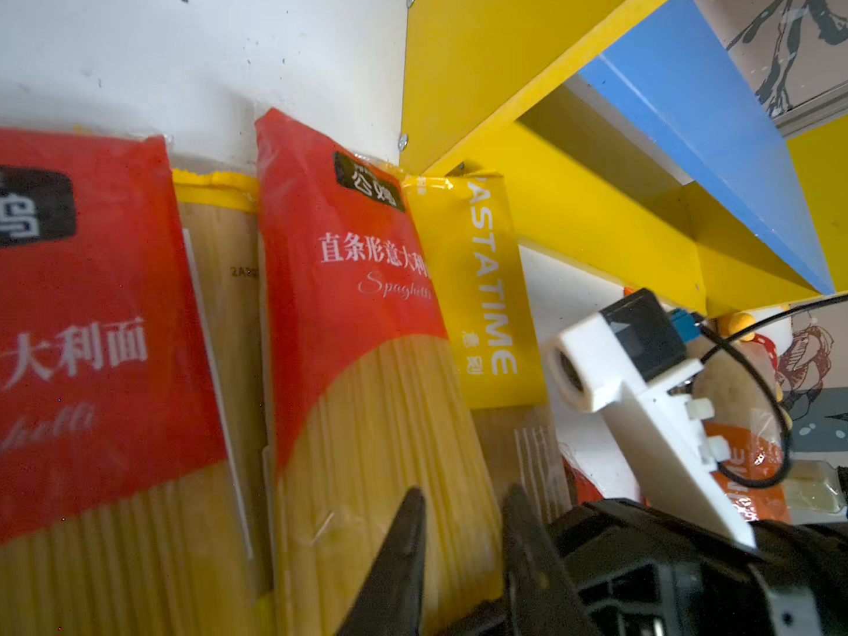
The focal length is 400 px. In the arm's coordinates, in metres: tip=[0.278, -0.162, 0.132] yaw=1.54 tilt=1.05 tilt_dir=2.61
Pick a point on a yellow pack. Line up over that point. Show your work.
Yellow pack: pixel (460, 208)
Spot straight below the gripper: (373, 492)
Error right in the image ≈ 0.068 m
Error up in the image ≈ 0.141 m
Image right, in the arm's axes = (cos(yaw), sin(yaw)) = (cos(1.54), sin(1.54)) = (0.031, 1.000)
Image up, in the arm's axes = (-sin(yaw), cos(yaw)) = (-1.000, 0.031)
Move = error right × image right + error up × image up = 0.068 × (0.031, 1.000) + 0.141 × (-1.000, 0.031) = (-0.139, 0.072) m
New position = tip + move = (0.278, -0.162) + (-0.139, 0.072) = (0.139, -0.090) m
Distance to move = √((-0.139)² + 0.072²) = 0.157 m
Lined up before moving (within 0.02 m)? 0.157 ≥ 0.02, so no
